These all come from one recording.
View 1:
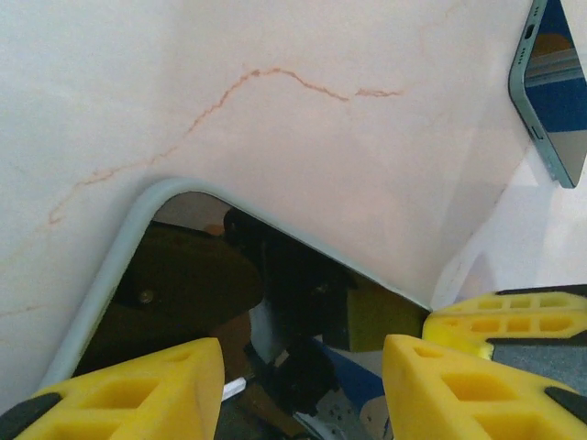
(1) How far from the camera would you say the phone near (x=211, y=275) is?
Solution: 93mm.
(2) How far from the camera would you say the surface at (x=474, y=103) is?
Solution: 184mm.
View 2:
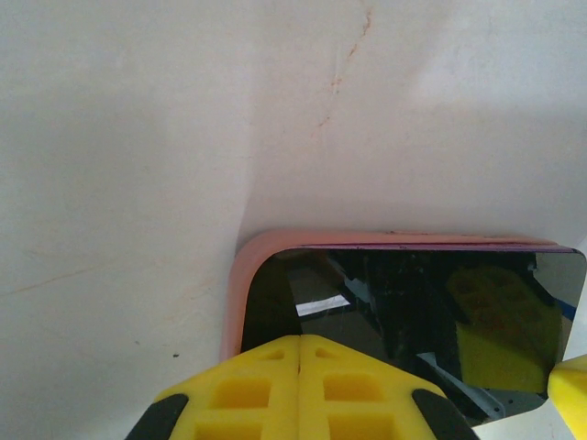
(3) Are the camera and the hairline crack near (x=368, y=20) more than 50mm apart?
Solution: Yes.
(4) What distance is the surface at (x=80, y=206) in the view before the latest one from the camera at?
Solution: 79mm.
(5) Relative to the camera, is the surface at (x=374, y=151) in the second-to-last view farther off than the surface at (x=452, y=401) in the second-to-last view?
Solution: Yes.
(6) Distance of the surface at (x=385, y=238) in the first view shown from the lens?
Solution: 153mm.
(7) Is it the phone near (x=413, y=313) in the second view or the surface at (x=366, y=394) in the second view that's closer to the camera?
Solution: The surface at (x=366, y=394) in the second view.
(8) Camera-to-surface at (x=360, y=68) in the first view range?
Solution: 128mm.
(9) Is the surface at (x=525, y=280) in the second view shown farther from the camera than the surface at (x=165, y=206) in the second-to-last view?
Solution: Yes.
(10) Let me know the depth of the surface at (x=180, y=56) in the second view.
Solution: 78mm.
